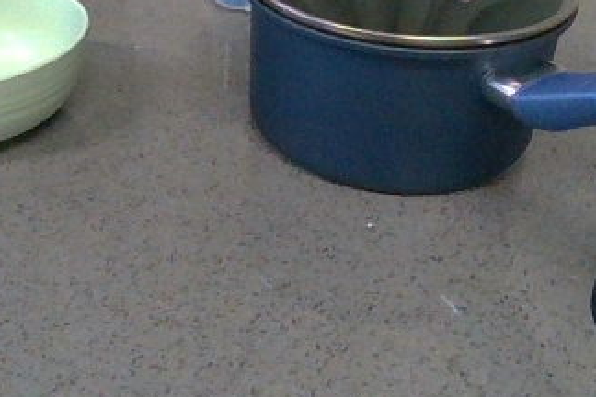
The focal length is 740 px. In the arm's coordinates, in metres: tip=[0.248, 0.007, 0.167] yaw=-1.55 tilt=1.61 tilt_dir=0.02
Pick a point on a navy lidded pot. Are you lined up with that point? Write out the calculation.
Navy lidded pot: at (401, 81)
Where the gripper would land if lowered vertically: below the picture
Error right in the picture ≈ 0.070 m
Error up in the picture ≈ 0.214 m
Picture right, in the arm's axes = (cos(yaw), sin(yaw)) = (cos(-1.55), sin(-1.55)) = (0.021, -1.000)
Picture up, in the arm's axes = (-sin(yaw), cos(yaw)) = (1.000, 0.021)
Move = error right × picture right + error up × picture up = 0.070 × (0.021, -1.000) + 0.214 × (1.000, 0.021) = (0.215, -0.066) m
New position = tip + move = (0.248, 0.007) + (0.215, -0.066) = (0.463, -0.059) m
Length of the move = √(0.215² + (-0.066)²) = 0.225 m
Lined up (within 0.02 m)? 0.225 ≥ 0.02, so no
